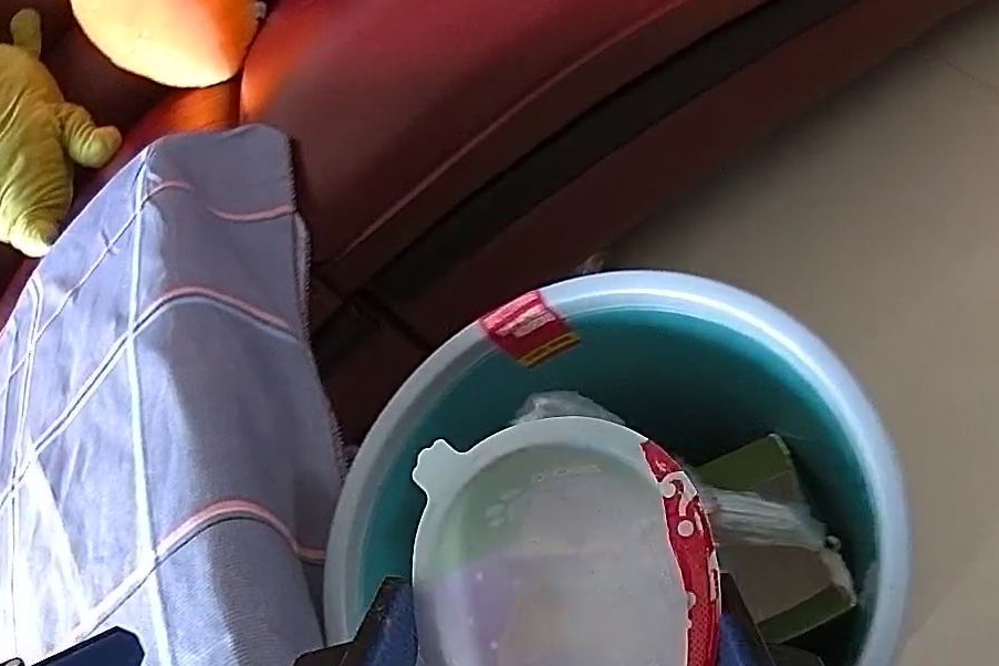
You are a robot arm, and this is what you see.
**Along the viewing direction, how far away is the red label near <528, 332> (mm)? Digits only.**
296

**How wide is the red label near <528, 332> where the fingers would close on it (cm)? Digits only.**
3.1

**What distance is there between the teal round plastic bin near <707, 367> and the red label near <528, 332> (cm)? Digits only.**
8.0

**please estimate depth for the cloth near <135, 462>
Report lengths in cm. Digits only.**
28.8

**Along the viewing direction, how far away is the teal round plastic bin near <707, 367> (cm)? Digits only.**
29.5

